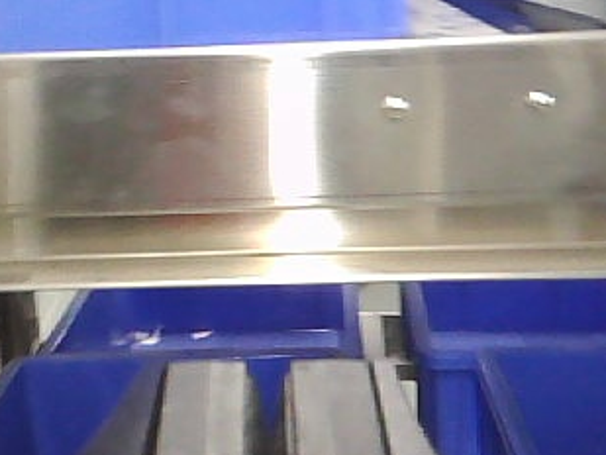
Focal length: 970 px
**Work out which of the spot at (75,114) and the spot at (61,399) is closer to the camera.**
the spot at (75,114)

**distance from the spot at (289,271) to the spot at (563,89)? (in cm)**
about 12.8 cm

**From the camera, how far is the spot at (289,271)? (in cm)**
about 39.2 cm

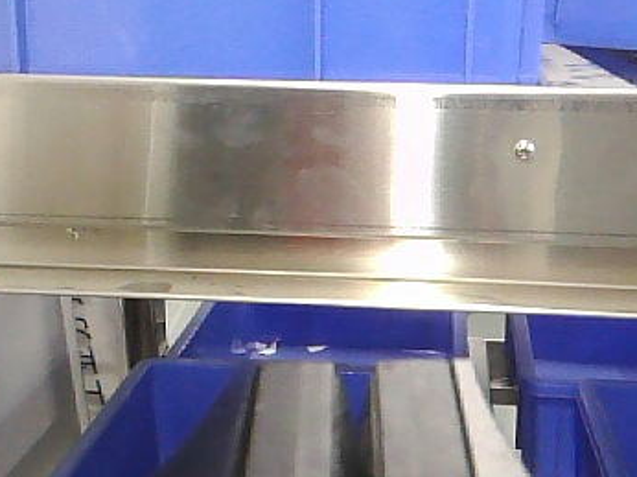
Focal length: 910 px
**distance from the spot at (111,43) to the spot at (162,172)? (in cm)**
about 7.7 cm

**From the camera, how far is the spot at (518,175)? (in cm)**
about 38.1 cm

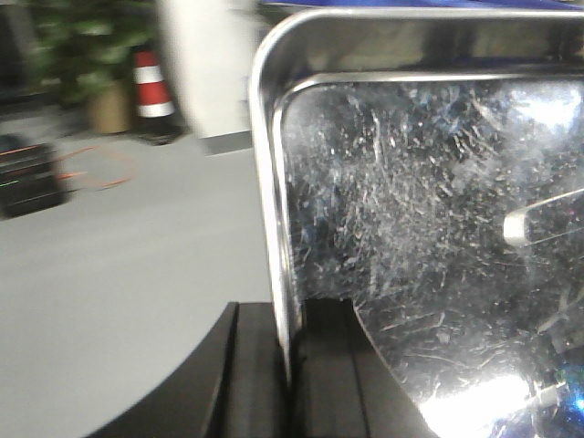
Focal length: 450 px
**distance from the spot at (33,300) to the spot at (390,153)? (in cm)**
about 147.9 cm

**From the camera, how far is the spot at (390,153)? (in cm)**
about 15.2 cm

